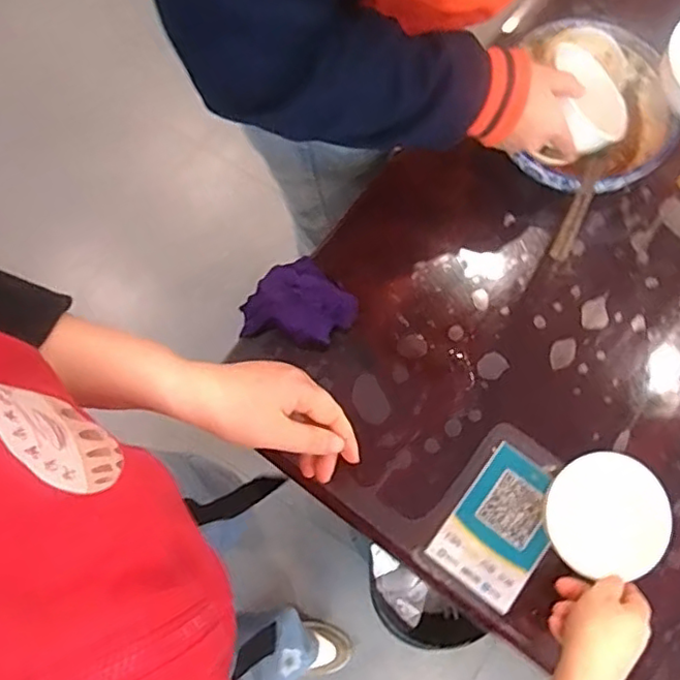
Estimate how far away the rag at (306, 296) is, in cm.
63.8
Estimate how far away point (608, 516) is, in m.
0.548
